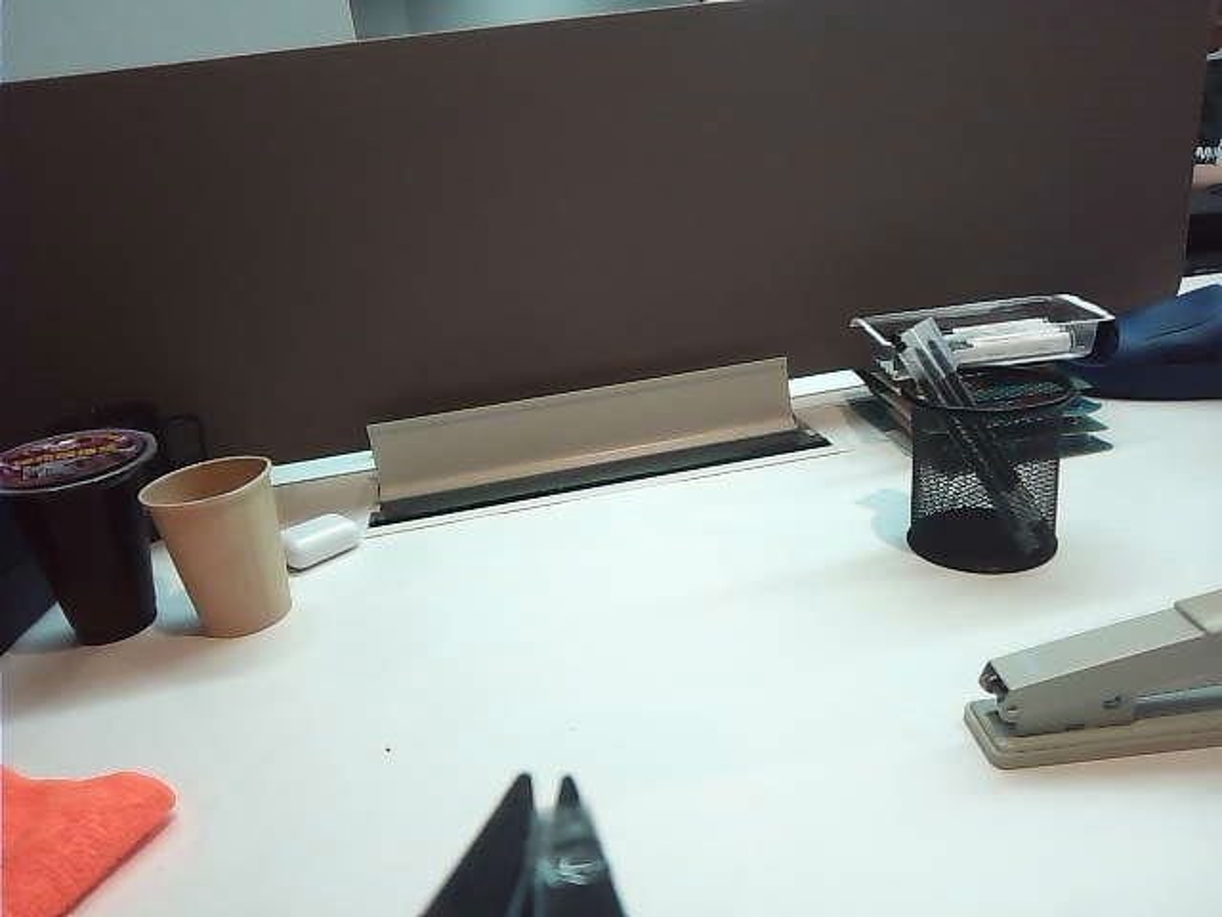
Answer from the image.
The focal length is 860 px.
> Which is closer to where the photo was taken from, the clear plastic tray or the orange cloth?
orange cloth
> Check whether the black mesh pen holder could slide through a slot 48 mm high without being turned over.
No
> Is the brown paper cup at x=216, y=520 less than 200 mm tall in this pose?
Yes
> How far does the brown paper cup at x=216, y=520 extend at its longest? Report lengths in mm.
110
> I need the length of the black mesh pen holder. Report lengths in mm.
124
